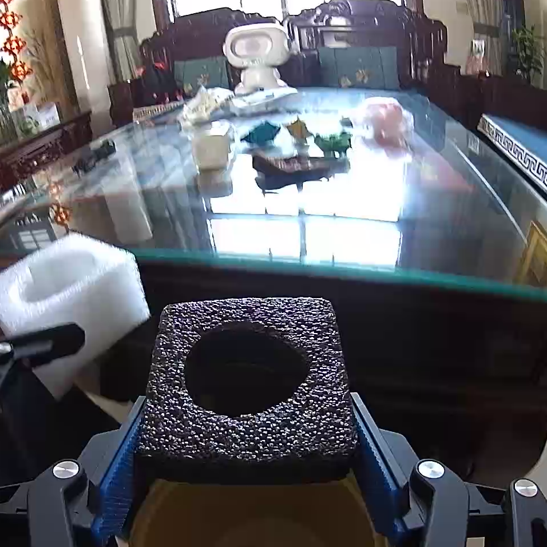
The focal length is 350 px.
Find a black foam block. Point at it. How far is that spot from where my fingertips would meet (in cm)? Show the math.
Where the fingertips would meet: at (247, 409), depth ≈ 12.9 cm
Black foam block: at (213, 376), depth ≈ 13.6 cm
Ahead = object depth - fingertip depth = 13.6 - 12.9 = 0.7 cm
Right of the fingertips ≈ -1.4 cm
Down from the fingertips ≈ -1.2 cm
Straight-line distance = sqrt(ahead^2 + right^2 + down^2) = sqrt(0.7^2 + (-1.4)^2 + (-1.2)^2) = 2.0 cm
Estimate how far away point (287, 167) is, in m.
0.386
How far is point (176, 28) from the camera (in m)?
1.934
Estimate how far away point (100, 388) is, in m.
0.491
